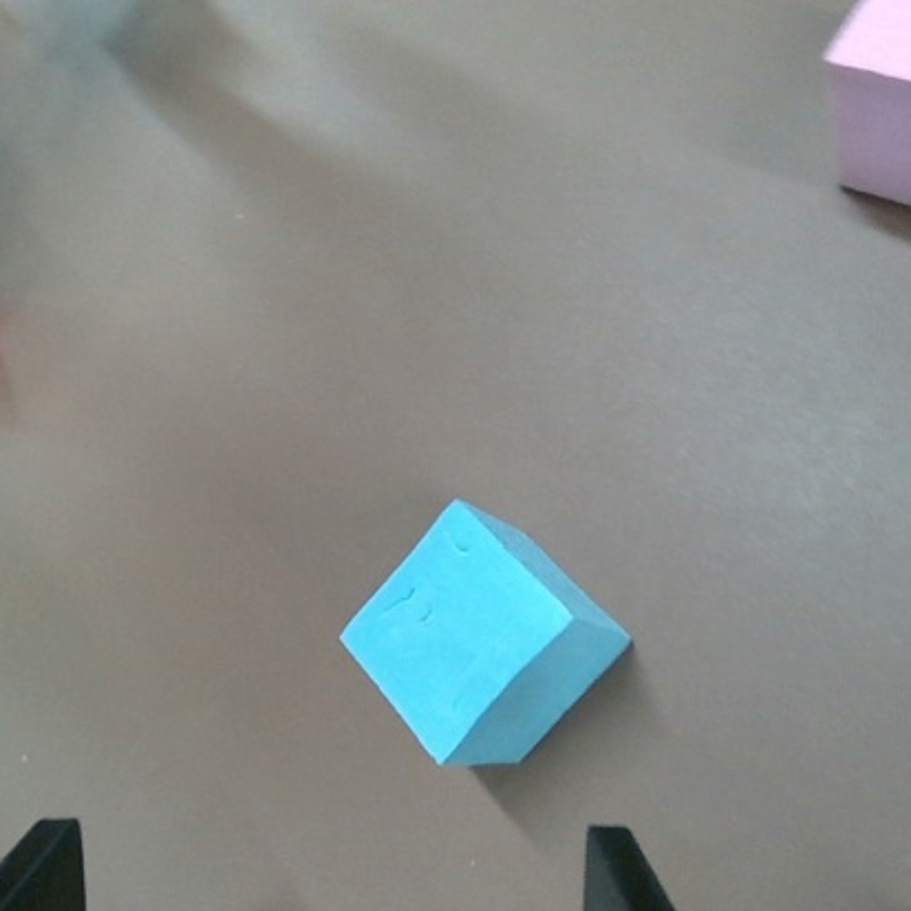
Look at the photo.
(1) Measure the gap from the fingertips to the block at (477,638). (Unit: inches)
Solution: 4.4 inches
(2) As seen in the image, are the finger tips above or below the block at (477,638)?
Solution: below
